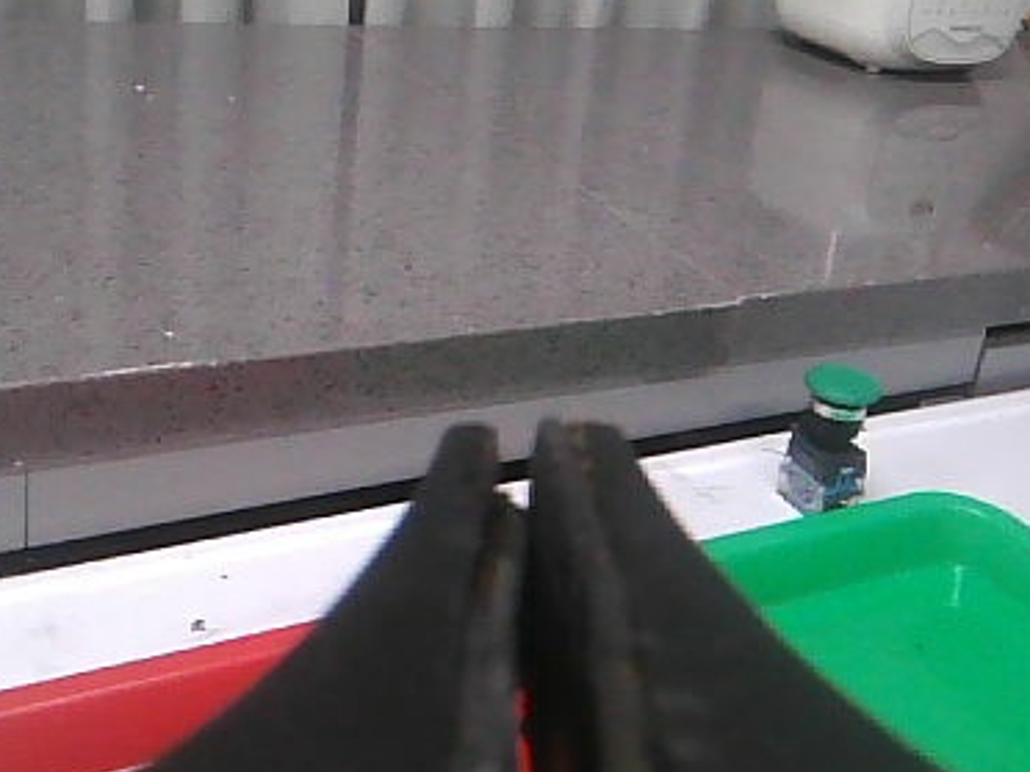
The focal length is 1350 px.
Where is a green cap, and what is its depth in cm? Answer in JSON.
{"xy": [843, 386], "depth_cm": 71.7}
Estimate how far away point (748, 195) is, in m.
0.935
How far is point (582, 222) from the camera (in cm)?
84.0
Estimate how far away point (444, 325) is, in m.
0.677
